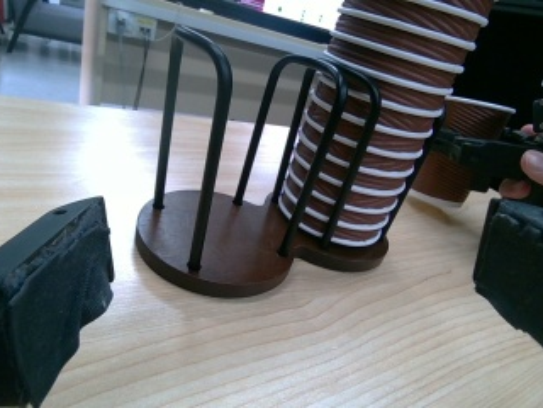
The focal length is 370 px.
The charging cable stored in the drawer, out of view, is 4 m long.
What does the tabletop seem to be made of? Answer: Light wood or wood-effect laminate
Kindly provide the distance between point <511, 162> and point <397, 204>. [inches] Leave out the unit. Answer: 5
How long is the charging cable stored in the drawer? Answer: The charging cable in the drawer is 4 m long.
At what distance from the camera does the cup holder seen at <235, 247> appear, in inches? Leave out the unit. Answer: 9
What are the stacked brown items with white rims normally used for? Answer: They are normally used for serving drinks, especially hot ones such as coffee.
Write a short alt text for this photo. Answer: A gripper's black jaws face a brown and black holder with a tall stack of ribbed paper cups on a wooden table.
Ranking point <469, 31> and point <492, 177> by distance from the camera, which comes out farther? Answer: point <492, 177>
